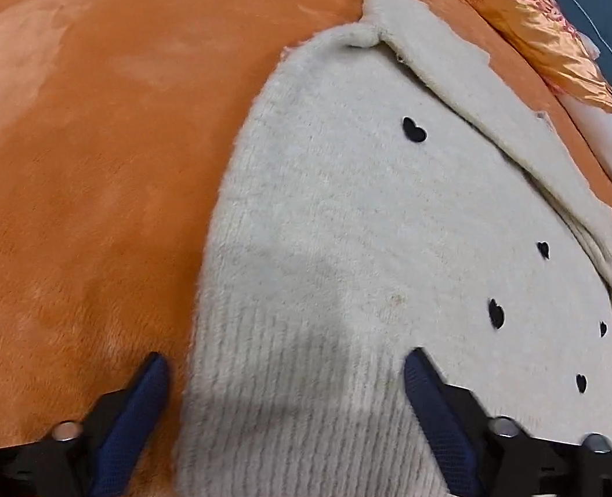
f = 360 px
[INFO] the spot at (84, 413) distance from viewpoint: 0.095 m.
[INFO] range the spot at (18, 441) to the spot at (281, 399): 0.098 m.
[INFO] the spot at (276, 17) or the spot at (482, 368) in front: The spot at (482, 368).
